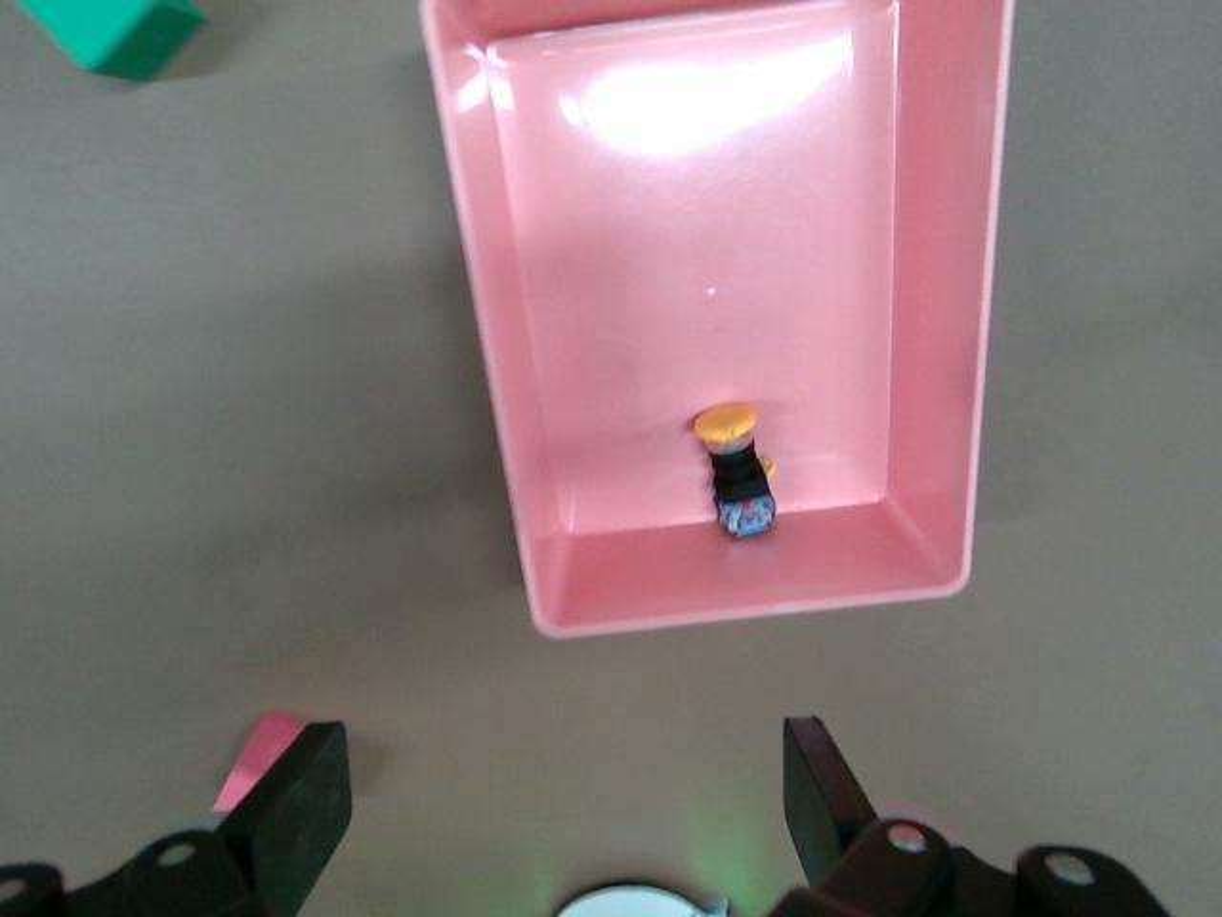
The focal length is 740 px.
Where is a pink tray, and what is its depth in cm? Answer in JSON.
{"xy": [728, 201], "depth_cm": 42.0}
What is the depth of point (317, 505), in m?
0.493
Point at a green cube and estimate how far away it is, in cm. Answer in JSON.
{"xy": [128, 39], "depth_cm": 35.0}
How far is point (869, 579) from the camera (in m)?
0.425
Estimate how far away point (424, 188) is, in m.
0.417
